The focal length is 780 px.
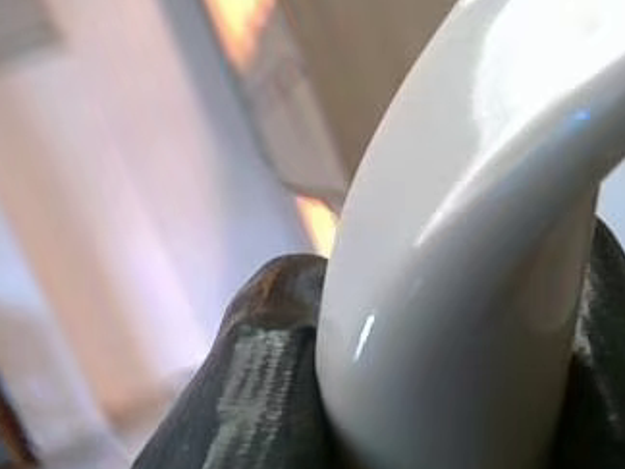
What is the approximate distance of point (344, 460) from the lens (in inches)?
2.52

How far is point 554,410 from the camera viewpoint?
0.06m

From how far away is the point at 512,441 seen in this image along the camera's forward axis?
0.06 m

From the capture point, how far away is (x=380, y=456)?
6.2 centimetres
